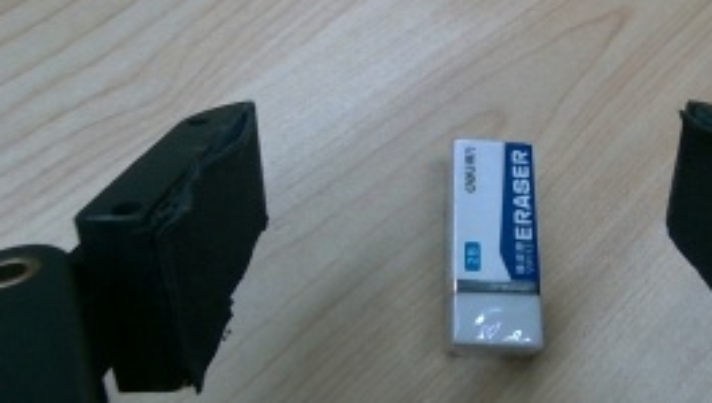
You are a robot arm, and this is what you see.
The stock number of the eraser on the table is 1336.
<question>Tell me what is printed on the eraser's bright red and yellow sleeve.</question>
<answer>The eraser's sleeve is actually blue and white rather than red and yellow, and it has the word "ERASER" printed on it.</answer>
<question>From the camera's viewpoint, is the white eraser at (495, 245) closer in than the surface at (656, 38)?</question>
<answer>Yes.</answer>
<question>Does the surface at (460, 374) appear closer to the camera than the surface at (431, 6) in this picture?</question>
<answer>Yes.</answer>
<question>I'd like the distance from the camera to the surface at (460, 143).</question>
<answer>4.8 inches.</answer>
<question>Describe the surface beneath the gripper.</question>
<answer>It is a light brown surface with a visible wood grain pattern.</answer>
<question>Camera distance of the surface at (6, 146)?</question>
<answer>5.5 inches.</answer>
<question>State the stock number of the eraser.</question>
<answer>The eraser's stock number is 1336.</answer>
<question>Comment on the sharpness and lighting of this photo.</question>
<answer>The photo is somewhat soft and grainy, with dim, muted lighting and a glossy reflection on the eraser's wrapper.</answer>
